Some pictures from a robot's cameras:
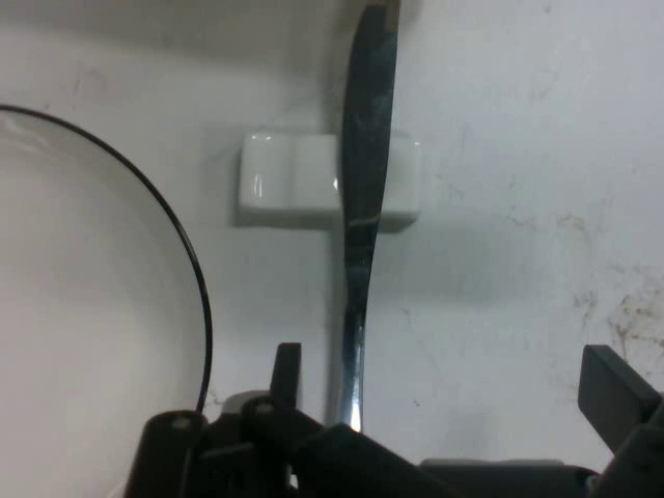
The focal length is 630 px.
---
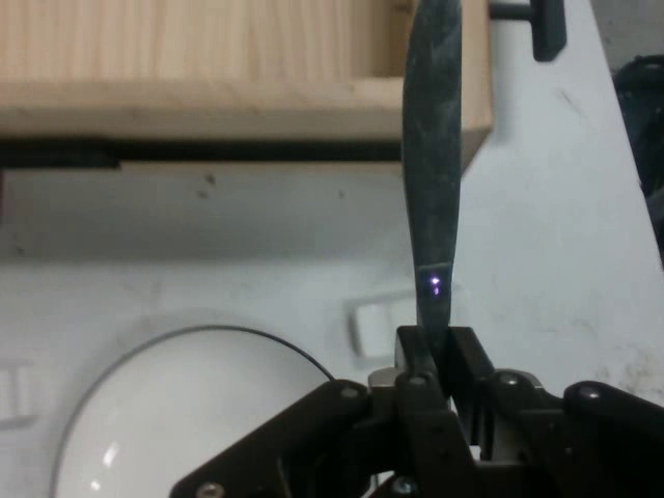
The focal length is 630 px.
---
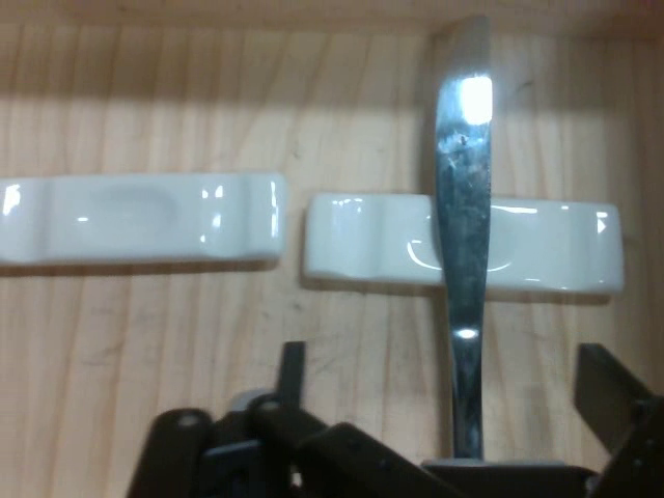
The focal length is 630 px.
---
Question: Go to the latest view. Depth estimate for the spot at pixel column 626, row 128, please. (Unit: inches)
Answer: 9.8 inches.

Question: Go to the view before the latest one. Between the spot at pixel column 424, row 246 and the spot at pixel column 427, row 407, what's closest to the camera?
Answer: The spot at pixel column 427, row 407.

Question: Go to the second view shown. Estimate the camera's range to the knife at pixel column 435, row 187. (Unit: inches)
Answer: 6.7 inches.

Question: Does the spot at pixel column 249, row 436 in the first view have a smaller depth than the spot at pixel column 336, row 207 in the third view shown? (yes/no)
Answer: Yes.

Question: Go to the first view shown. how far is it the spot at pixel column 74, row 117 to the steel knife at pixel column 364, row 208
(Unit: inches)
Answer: 5.0 inches.

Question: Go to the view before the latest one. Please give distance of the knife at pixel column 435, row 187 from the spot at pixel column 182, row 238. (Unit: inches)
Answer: 10.0 inches.

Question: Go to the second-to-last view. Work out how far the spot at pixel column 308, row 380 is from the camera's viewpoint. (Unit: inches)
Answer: 14.5 inches.

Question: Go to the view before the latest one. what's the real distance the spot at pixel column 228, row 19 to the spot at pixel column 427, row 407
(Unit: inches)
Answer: 14.3 inches.

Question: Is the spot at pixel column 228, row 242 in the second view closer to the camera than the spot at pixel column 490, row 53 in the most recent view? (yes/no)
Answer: No.

